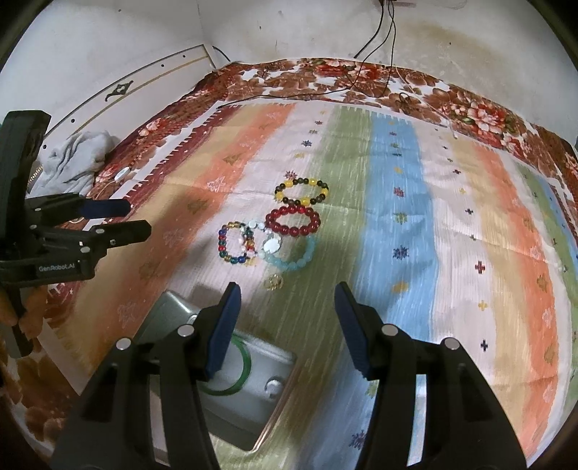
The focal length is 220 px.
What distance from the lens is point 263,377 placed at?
0.614ft

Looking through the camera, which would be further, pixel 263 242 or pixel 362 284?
pixel 263 242

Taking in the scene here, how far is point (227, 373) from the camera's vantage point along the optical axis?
192mm

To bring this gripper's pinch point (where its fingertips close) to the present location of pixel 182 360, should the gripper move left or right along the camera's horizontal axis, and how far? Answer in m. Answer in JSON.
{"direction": "left", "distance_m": 0.036}

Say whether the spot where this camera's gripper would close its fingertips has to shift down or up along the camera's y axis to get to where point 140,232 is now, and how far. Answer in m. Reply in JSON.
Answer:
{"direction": "up", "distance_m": 0.038}

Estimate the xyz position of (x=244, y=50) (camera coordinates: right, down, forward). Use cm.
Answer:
(-23.5, -97.0, 86.2)

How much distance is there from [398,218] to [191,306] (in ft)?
0.958

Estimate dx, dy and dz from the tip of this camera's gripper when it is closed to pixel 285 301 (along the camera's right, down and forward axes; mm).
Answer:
(-5, 41, 117)

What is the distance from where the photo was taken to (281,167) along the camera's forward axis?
1.301 ft

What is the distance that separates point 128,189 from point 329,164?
17.69 inches

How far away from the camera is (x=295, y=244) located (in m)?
0.292

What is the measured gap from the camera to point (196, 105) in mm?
677

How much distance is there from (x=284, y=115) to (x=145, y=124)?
56.6cm

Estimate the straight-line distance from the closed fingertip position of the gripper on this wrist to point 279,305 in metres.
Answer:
0.123

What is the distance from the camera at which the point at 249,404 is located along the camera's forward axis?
0.558ft

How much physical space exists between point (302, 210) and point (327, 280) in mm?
116

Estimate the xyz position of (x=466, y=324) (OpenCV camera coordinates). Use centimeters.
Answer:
(21.9, 11.1, 19.0)

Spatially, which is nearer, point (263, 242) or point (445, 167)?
point (263, 242)

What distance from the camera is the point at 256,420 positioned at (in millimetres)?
159

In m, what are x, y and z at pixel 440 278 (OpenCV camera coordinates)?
(0.197, 0.059, 0.235)

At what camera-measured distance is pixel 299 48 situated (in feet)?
2.579

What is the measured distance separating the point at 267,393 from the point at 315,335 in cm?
8.0

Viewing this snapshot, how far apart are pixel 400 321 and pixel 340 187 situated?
0.746 ft

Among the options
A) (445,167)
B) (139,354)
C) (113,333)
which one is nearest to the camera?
(139,354)

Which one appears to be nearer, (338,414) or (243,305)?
(338,414)

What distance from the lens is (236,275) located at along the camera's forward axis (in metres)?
0.269

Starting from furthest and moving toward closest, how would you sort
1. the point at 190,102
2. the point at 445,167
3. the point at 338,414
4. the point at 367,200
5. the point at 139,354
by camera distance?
the point at 190,102 > the point at 445,167 > the point at 367,200 > the point at 338,414 > the point at 139,354
